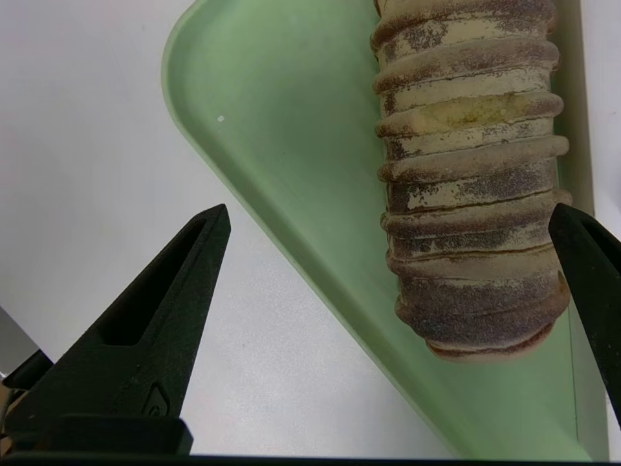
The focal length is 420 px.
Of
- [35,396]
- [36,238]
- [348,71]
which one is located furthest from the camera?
[36,238]

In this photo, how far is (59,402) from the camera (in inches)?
2.62

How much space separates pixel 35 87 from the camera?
0.674 feet

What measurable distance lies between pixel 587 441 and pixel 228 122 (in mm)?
214

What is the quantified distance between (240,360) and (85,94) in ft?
0.472

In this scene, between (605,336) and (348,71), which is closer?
(605,336)

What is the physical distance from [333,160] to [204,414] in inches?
5.73

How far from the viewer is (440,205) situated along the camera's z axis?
0.141m

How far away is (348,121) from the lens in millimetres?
180

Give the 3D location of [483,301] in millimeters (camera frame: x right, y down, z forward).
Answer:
(61, 24, 143)

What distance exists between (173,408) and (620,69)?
164 millimetres

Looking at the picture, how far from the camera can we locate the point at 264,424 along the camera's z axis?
21.6 centimetres

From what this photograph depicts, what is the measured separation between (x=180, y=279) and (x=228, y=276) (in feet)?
0.374

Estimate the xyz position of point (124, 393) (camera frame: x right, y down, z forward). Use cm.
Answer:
(-2.9, 2.5, 6.8)

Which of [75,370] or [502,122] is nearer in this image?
[75,370]

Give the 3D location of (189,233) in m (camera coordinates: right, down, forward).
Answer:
(-0.030, 0.000, 0.107)

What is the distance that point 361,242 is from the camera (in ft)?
0.619

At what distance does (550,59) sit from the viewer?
13.0 centimetres

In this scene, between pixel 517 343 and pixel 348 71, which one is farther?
pixel 348 71

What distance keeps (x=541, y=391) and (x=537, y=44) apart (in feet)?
0.496

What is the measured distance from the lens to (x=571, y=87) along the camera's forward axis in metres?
0.139

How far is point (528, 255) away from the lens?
0.442 ft

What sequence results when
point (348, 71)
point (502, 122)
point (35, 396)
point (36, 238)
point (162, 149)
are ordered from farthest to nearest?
point (36, 238)
point (162, 149)
point (348, 71)
point (502, 122)
point (35, 396)
